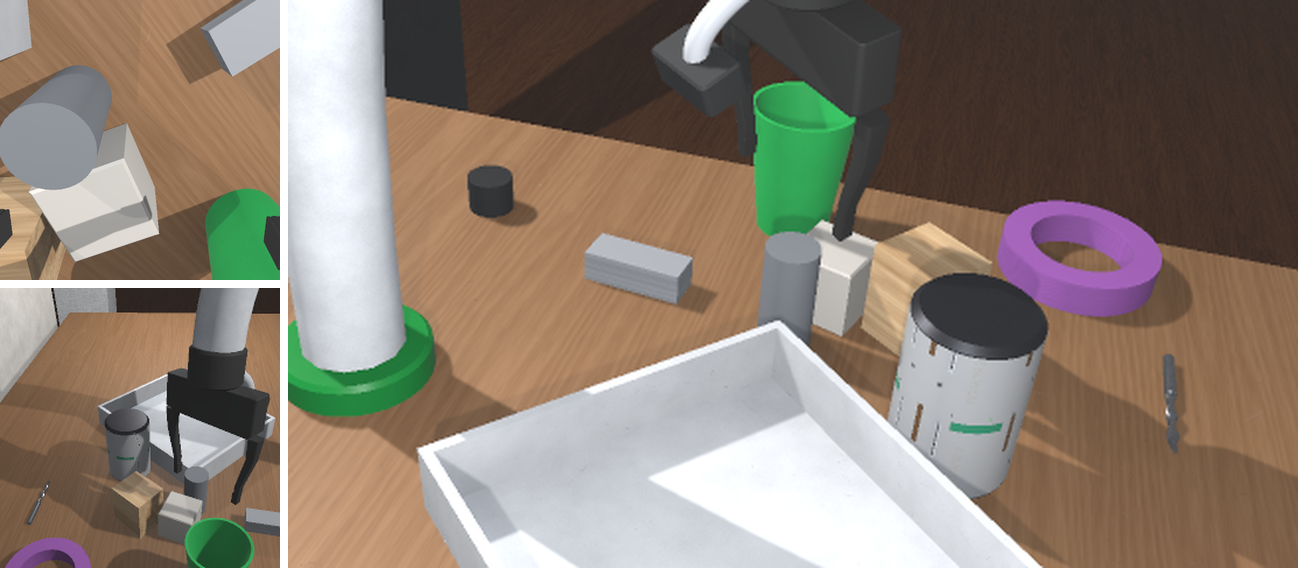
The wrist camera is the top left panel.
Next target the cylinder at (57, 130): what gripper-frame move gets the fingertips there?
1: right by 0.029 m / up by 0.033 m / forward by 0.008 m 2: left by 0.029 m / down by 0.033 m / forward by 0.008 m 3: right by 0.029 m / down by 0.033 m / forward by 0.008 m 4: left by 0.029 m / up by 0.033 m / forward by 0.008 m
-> 4
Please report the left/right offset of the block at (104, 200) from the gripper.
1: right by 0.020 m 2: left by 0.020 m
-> 2
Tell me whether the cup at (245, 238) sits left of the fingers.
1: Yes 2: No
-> 2
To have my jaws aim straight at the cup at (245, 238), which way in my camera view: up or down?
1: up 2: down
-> 2
